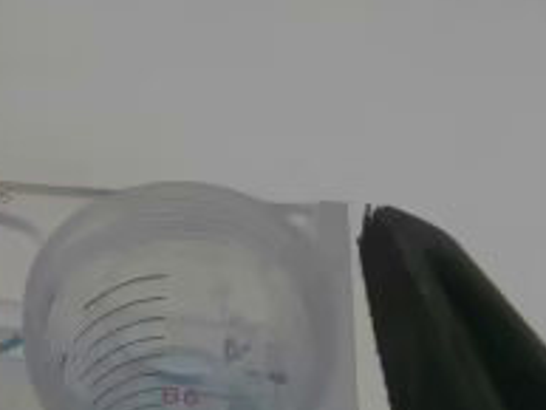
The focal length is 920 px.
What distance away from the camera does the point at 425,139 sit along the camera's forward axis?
29.2 centimetres

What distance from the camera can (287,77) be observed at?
12.01 inches

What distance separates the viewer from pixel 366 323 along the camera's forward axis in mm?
249

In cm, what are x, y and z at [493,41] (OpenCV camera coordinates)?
(7.1, -5.4, 32.9)

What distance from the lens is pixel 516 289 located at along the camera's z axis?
25.7cm

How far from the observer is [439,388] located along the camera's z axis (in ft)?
0.353

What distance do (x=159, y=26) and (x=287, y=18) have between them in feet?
0.143

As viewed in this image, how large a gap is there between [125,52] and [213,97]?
0.036 meters

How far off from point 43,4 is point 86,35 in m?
0.023

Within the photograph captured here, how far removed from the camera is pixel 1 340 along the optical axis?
21.7 centimetres

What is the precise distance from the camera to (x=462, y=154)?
29.0cm

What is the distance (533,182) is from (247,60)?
0.095m

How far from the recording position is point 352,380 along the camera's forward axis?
23.0 centimetres

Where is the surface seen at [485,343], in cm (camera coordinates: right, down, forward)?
(2.3, 1.6, 10.8)

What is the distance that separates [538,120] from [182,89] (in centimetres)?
10.9

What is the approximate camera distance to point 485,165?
28.8 cm

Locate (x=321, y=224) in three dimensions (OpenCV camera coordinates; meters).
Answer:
(0.012, 0.006, 0.263)

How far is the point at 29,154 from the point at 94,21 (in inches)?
2.61
